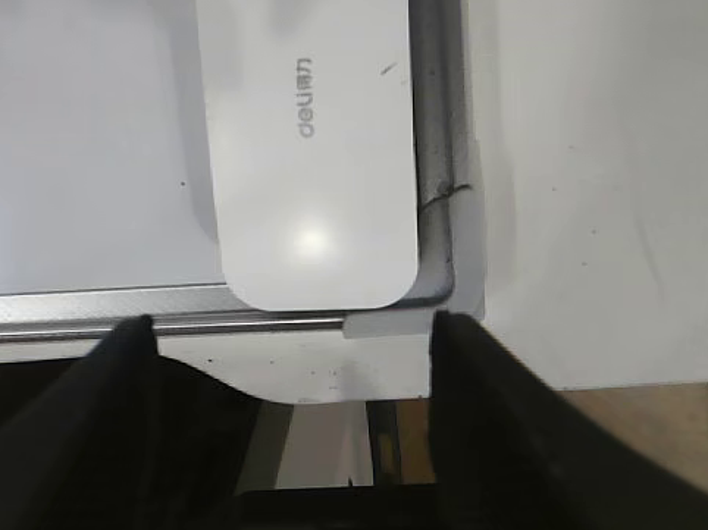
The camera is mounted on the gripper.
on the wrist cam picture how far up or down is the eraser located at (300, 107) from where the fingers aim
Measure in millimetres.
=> 14mm up
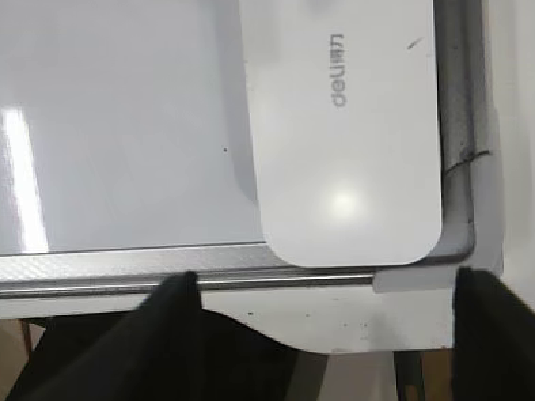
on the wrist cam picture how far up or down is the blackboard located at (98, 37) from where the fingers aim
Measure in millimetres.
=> 16mm up
